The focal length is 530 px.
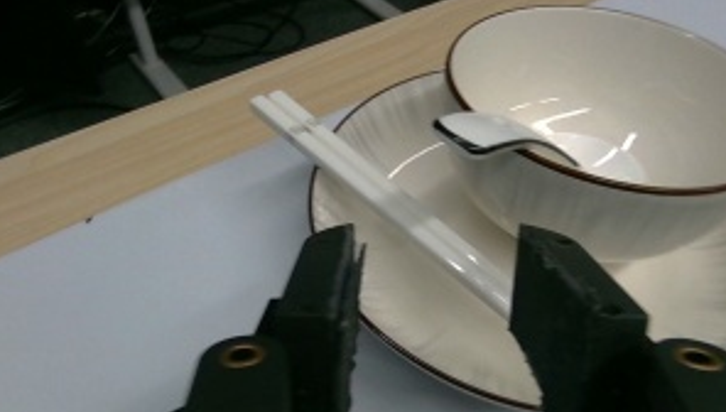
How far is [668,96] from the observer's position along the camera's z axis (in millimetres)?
214

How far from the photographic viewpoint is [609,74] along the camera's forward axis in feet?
0.740

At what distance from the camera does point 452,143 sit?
13.2 centimetres

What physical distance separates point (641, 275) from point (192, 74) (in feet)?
4.925

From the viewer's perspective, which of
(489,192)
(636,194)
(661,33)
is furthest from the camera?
(661,33)

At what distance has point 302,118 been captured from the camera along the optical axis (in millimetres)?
223

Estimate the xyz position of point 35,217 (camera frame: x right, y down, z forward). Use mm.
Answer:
(-161, 6, 269)

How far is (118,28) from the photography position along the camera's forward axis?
5.418ft

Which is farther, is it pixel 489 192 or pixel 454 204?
pixel 454 204

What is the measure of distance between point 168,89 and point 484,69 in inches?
54.57

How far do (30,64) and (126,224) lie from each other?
145.2cm

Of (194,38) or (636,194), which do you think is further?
(194,38)

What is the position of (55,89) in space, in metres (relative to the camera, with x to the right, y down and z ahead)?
(-0.818, -0.308, 1.475)

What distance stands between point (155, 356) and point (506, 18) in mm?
188

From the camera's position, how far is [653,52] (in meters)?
0.217

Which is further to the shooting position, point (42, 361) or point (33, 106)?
point (33, 106)

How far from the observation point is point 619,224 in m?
0.154

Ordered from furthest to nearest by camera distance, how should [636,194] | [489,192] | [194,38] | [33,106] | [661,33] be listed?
[194,38] → [33,106] → [661,33] → [489,192] → [636,194]

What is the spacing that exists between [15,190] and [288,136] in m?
0.162

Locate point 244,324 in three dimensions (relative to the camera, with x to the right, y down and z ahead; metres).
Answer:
(-0.045, 0.045, 0.201)

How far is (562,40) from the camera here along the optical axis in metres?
0.226

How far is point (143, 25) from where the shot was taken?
4.880 ft

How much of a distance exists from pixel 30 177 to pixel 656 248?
297 millimetres
